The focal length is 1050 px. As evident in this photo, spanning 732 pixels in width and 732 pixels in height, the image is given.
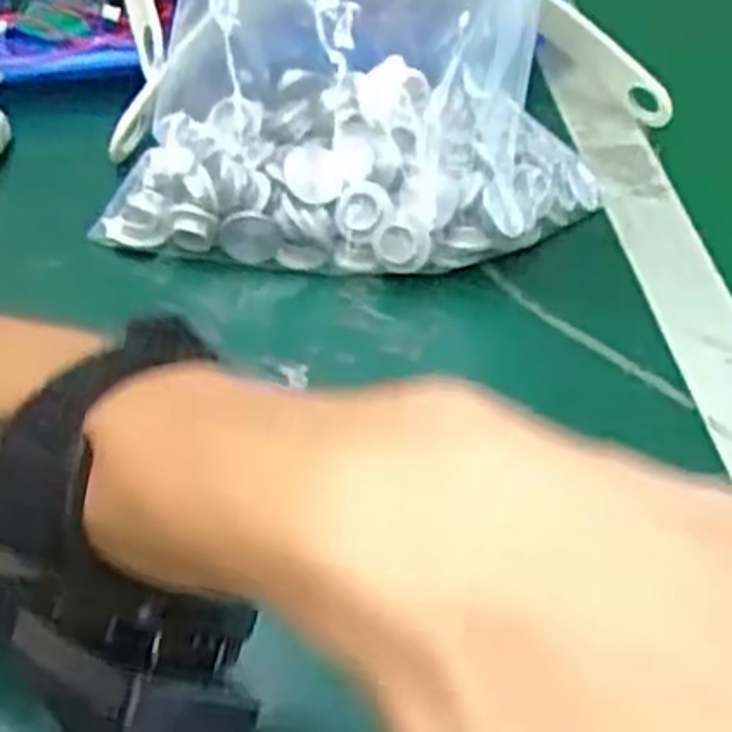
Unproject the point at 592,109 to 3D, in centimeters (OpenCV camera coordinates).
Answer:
(12.4, -13.7, 57.4)

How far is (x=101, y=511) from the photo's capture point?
20.9 cm

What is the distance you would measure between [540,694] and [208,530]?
0.066m

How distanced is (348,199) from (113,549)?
0.872 feet

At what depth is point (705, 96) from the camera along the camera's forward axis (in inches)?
38.56

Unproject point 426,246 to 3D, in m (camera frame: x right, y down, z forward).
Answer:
(0.027, -0.049, 0.449)

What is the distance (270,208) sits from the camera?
0.450 meters

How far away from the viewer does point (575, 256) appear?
1.607 ft

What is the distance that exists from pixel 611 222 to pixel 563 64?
0.417 feet

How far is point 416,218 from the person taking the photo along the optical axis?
0.443 metres

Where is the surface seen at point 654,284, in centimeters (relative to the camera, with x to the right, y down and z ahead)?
(13.3, -3.6, 47.5)

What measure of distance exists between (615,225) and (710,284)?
5.3 cm

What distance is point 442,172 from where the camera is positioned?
0.451m

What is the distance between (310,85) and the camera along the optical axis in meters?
0.504

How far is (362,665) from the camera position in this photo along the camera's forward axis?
163 mm

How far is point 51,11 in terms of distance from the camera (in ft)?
1.827
